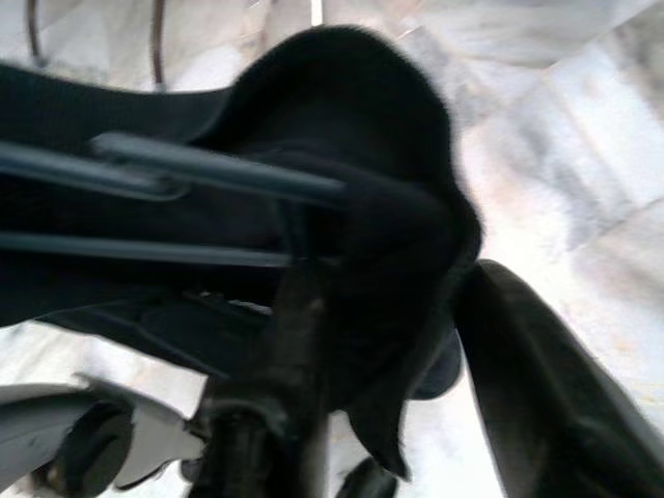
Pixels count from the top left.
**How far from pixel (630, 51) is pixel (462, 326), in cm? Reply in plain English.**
As the crow flies, pixel (462, 326) to pixel (630, 51) is 94 centimeters.

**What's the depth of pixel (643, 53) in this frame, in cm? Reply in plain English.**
Pixel (643, 53) has a depth from the camera of 76 centimeters.

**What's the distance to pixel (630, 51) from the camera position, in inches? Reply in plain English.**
Pixel (630, 51) lies at roughly 30 inches from the camera.

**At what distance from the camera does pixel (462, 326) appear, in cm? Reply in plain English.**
Pixel (462, 326) is at a depth of 9 centimeters.

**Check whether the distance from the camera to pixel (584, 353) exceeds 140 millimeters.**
No.

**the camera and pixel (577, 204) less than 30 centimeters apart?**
No.

